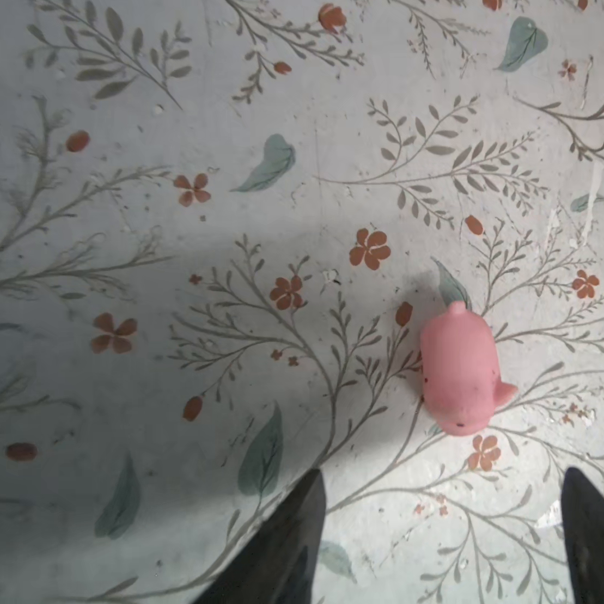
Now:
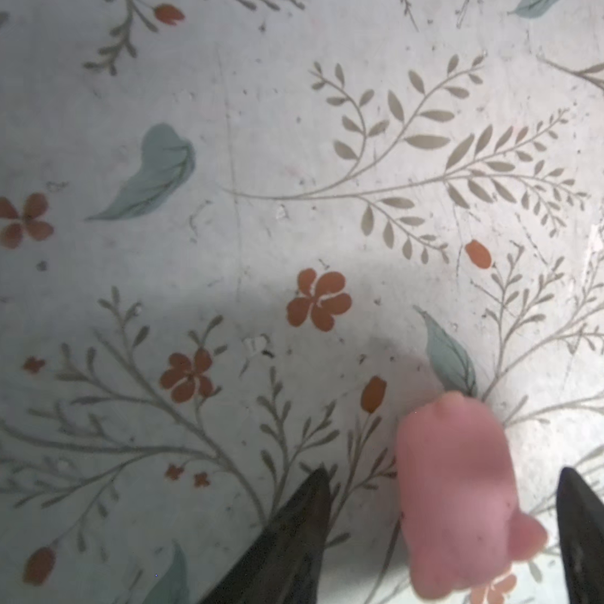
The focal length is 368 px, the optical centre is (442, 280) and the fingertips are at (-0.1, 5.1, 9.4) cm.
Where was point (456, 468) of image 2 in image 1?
[461, 345]
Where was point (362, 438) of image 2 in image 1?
[396, 342]
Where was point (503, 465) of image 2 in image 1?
[490, 348]
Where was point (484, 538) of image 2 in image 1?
[478, 389]
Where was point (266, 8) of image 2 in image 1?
[340, 64]
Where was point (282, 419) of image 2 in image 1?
[345, 326]
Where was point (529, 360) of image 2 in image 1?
[508, 298]
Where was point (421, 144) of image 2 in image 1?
[436, 151]
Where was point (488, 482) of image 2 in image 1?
[481, 356]
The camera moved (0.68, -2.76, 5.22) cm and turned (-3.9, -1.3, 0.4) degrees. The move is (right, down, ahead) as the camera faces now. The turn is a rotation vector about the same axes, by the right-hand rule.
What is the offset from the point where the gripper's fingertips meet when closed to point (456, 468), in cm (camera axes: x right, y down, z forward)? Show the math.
Same point in image 1: (461, 345)
Lens distortion: small
With the camera's turn undone = (461, 345) rotated by (3.9, 1.3, -0.4) degrees = (470, 319)
Shift in y = 319 - 468 = -149 px
Pixels from centre = 319 - 280 = 39 px
Depth = (focal length * move down - pixels from centre * move ahead) / shift = (368 * (-2.76) - 39 * 5.22) / (-149) = (-1015.68 - 203.58) / (-149) = -1219.26 / (-149) = 8.2 cm
Right of the camera ≈ 0.3 cm
Down from the camera ≈ 3.9 cm
Offset = (right, down, depth) - fingertips = (0.3, 3.9, 8.2) - (-0.1, 5.1, 9.4) = (0.4, -1.2, -1.2) cm
Between the fingers? maybe
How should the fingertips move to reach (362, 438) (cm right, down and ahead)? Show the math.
Same point in image 1: (396, 342)
Lens distortion: small
With the camera's turn undone = (396, 342) rotated by (3.9, 1.3, -0.4) degrees = (405, 317)
Shift in y = 317 - 438 = -121 px
Pixels from centre = 317 - 280 = 37 px
Depth = (focal length * move down - pixels from centre * move ahead) / shift = (368 * (-2.76) - 37 * 5.22) / (-121) = (-1015.68 - 193.14) / (-121) = -1208.82 / (-121) = 10.0 cm
Right of the camera ≈ -2.2 cm
Down from the camera ≈ 4.0 cm
Offset = (right, down, depth) - fingertips = (-2.2, 4.0, 10.0) - (-0.1, 5.1, 9.4) = (-2.1, -1.1, 0.6) cm
Between the fingers? maybe
